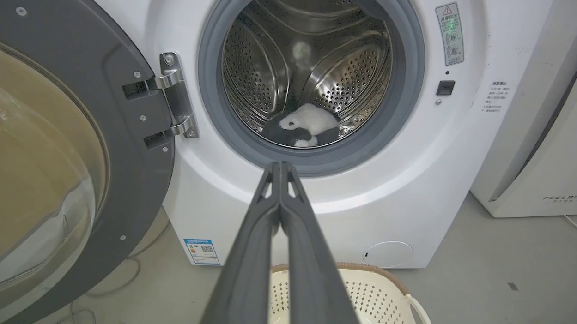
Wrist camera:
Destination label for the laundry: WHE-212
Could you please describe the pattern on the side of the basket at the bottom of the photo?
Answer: The basket is covered in rows of small holes.
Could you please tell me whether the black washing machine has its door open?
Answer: The machine is white; its door is open.
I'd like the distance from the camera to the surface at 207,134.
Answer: 0.398 m or so.
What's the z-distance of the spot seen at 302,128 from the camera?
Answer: I'd estimate 0.566 m.
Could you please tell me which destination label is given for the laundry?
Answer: WHE-212
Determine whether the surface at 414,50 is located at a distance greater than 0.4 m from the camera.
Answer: No.
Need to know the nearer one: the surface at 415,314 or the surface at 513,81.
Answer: Closer: the surface at 513,81
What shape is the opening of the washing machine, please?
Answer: The opening is round.
